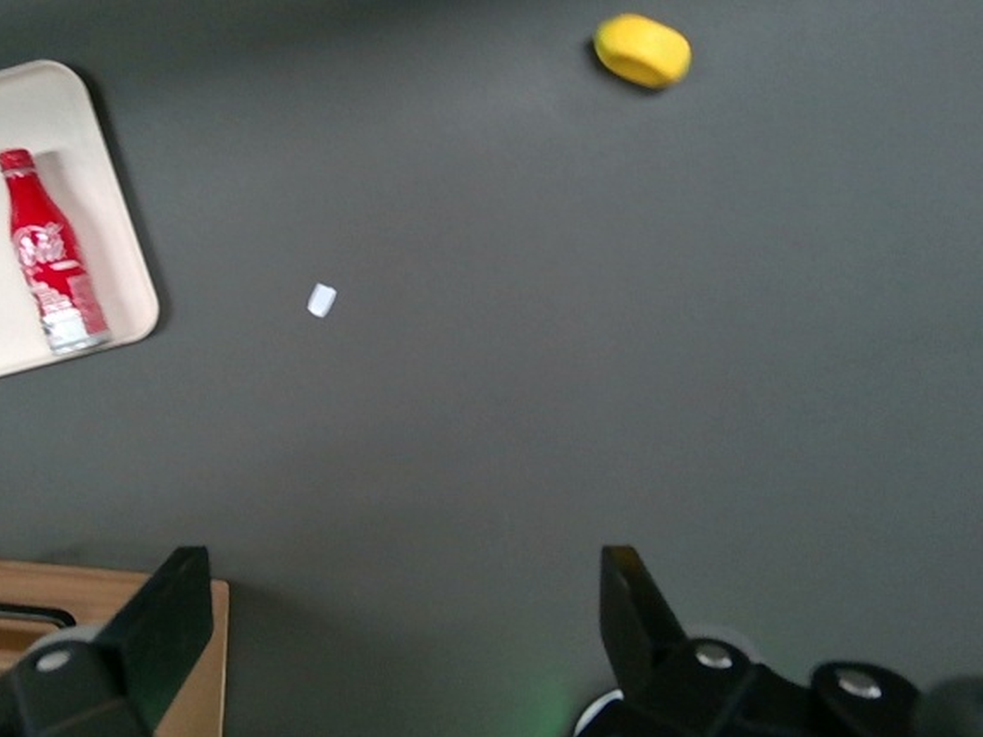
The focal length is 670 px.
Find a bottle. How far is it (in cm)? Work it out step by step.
Location: (43, 240)
Endpoints: (12, 149), (82, 349)
Span in the image = √((82 - 12)² + (349 - 149)²) = 212 px
Physical span ≈ 19.2 cm
Depth = focal length × physical span / span in the image = 670 × 19.2 / 212 = 60.7 cm
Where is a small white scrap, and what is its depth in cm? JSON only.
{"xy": [322, 297], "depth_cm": 65.3}
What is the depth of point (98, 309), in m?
0.64
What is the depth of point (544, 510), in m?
0.70
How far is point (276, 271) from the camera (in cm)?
64.8
